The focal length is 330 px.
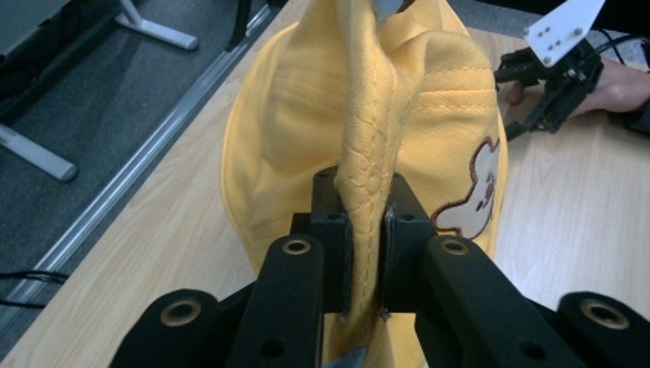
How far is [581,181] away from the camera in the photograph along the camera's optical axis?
39.4 centimetres

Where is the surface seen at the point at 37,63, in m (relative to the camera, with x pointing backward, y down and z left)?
(-1.594, -0.583, 1.388)

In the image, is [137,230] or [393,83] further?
[137,230]

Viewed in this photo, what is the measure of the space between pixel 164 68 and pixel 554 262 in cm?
161.0

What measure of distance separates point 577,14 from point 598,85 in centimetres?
9.5

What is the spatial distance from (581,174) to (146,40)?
1.806 meters

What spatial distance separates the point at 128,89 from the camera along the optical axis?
4.747 feet

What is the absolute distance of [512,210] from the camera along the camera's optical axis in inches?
15.19

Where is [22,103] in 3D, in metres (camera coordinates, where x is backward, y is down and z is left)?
(-1.475, -0.361, 1.353)

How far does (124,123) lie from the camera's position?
1357 millimetres

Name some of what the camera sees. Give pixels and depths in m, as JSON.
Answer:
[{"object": "folded brim", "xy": [367, 152], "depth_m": 0.080}]

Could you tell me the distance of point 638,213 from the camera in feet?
1.211

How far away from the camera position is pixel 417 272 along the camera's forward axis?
82 millimetres

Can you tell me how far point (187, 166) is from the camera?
46.4cm

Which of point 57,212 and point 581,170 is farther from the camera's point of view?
point 57,212

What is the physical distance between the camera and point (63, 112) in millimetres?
1426

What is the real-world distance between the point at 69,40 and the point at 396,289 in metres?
2.168
